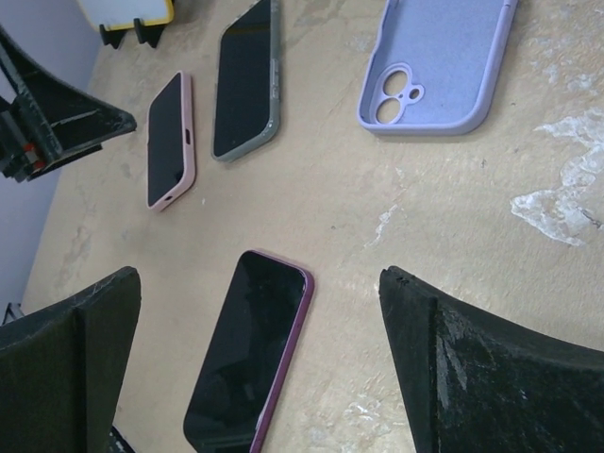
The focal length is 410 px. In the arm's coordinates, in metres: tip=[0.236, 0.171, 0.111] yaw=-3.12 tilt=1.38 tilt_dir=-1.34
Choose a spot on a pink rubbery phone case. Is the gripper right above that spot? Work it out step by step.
Pink rubbery phone case: at (188, 143)
Where the gripper would land: (401, 313)
Offset right in the image ~ -0.190 m
Offset up in the image ~ 0.192 m
Image right, in the arm's axes = (cos(yaw), sin(yaw)) = (cos(-3.12), sin(-3.12)) = (-1.000, -0.022)
Image up, in the arm's axes = (-sin(yaw), cos(yaw)) = (0.022, -1.000)
Move = offset right * image right + offset up * image up = -0.190 * (-1.000, -0.022) + 0.192 * (0.022, -1.000) = (0.194, -0.188) m
Target = tip + move = (0.236, 0.171) + (0.194, -0.188) = (0.430, -0.017) m
Distance to move = sqrt(0.194**2 + (-0.188)**2) = 0.270 m
Lined up (within 0.02 m)? 0.270 >= 0.02, so no
